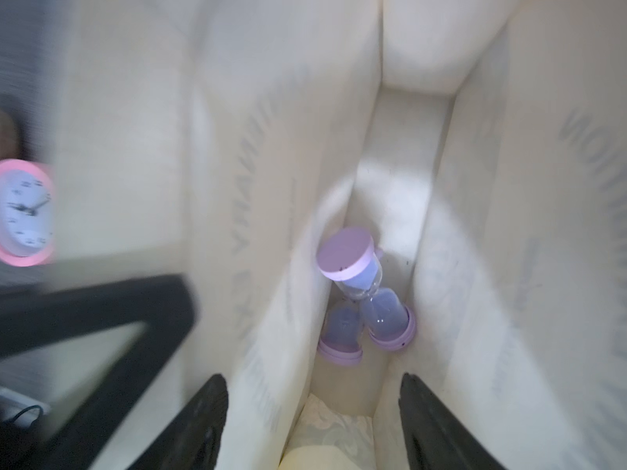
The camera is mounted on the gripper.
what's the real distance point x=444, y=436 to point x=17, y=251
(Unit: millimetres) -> 432 millimetres
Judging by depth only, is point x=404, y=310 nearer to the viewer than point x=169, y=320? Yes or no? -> no
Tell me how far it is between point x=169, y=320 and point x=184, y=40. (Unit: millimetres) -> 68 millimetres
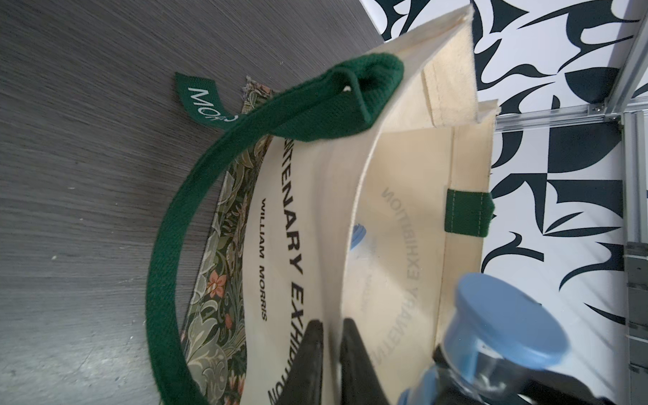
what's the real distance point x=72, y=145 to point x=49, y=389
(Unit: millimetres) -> 163 millimetres
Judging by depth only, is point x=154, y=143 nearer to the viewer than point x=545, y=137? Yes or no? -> yes
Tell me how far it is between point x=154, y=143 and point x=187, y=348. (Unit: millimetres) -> 185 millimetres
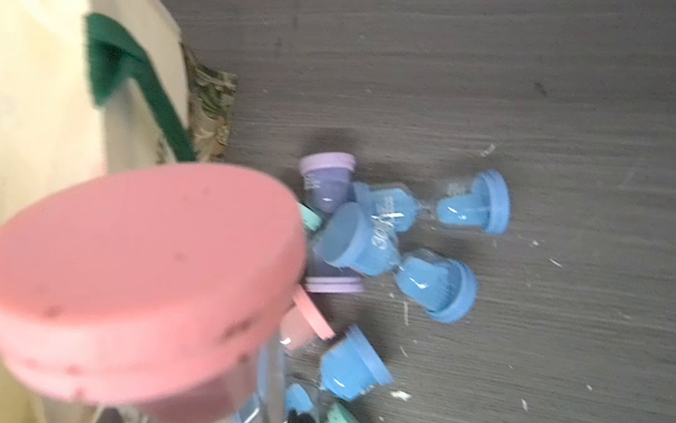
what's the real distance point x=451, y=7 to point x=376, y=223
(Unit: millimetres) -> 196 millimetres
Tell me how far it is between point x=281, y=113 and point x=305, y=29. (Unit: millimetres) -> 77 millimetres
